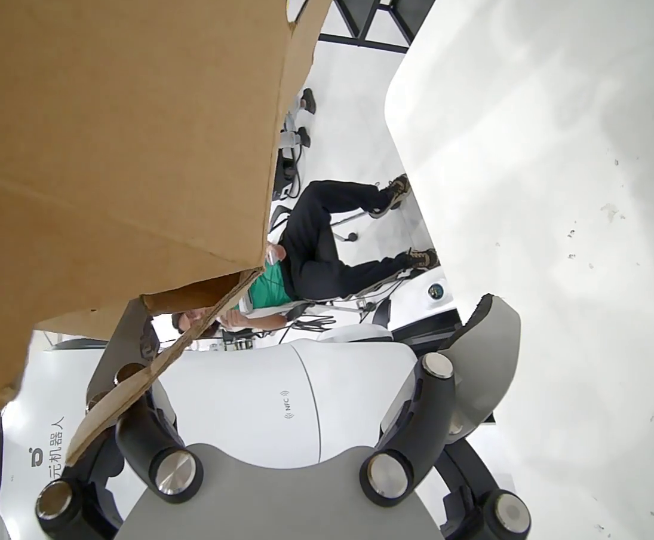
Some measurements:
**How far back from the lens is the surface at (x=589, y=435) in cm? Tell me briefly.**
Somewhere near 26.4 centimeters.

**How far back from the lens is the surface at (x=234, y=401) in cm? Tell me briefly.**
Somewhere near 37.6 centimeters.

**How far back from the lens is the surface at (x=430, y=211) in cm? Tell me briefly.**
Somewhere near 43.9 centimeters.

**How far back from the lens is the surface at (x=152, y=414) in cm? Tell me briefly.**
Somewhere near 7.0 centimeters.

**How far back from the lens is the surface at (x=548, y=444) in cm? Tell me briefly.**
Somewhere near 30.2 centimeters.

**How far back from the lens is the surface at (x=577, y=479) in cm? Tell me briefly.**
Somewhere near 27.4 centimeters.

